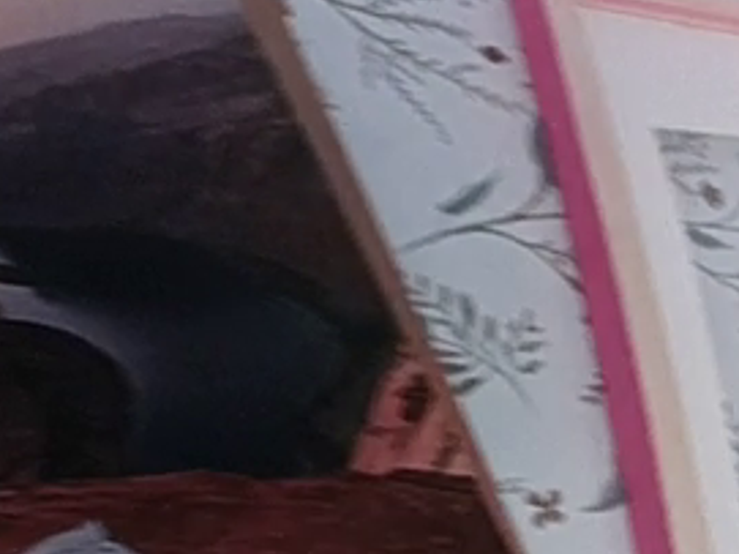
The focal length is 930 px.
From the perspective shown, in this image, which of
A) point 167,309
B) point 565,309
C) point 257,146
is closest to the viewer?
point 167,309

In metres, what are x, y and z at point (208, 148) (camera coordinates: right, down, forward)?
(-0.045, -0.036, 0.258)

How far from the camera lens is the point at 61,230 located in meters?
0.24

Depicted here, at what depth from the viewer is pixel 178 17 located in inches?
10.65

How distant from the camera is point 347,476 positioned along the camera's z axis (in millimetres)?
239

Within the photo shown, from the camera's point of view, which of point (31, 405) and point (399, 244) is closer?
point (31, 405)

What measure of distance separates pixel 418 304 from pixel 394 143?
0.05 meters

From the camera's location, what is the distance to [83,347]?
227 mm

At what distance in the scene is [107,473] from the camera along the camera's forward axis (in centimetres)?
21.8

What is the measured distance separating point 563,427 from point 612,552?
4.1 cm

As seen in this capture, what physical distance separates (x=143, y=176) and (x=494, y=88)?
0.12 meters

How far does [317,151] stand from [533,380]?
0.306ft

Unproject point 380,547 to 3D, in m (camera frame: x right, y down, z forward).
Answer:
(0.003, 0.070, 0.235)

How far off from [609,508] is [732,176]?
0.14 metres

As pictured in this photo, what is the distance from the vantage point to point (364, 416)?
9.71 inches

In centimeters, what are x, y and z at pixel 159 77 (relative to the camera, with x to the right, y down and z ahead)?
(-6.1, -5.8, 26.1)

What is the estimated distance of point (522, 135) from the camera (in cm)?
30.5

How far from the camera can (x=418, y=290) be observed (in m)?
0.27

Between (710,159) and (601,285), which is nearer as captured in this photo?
(601,285)

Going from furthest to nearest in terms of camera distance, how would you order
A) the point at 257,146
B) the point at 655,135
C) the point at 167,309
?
the point at 655,135
the point at 257,146
the point at 167,309

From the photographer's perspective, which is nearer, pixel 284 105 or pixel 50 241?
pixel 50 241

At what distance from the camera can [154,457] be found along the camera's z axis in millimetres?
223
